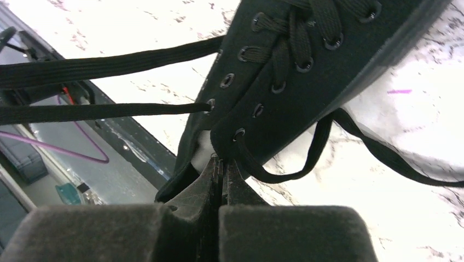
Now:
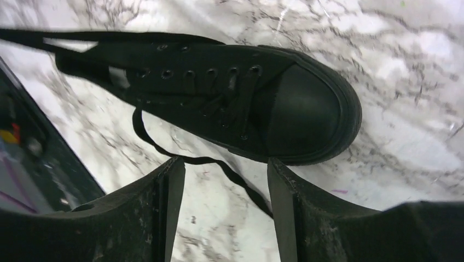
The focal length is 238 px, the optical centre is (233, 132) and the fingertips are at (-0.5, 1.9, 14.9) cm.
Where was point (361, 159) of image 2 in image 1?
[435, 40]
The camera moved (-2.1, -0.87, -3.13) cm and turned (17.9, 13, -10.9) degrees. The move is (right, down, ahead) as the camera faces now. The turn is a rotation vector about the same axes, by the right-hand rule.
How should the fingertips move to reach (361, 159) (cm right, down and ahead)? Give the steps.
Match in image 1: (435, 40)
Lens distortion: small
With the camera's turn undone = (435, 40) rotated by (-17.9, -13, 10.9) degrees = (355, 153)
Shift in x = 355 - 361 = -6 px, too small to triangulate
Depth by eye ≈ 17.7 cm
Right of the camera = (x - centre x) * depth / focal length = (361 - 233) * 17.7 / 238 = 9.5 cm
Down from the camera = (y - centre y) * depth / focal length = (159 - 132) * 17.7 / 238 = 2.0 cm
From the fingertips = (right, down, depth) - fingertips = (9.5, 2.0, 17.7) - (-0.5, 1.9, 14.9) = (10.0, 0.1, 2.8) cm
Between the fingers? no
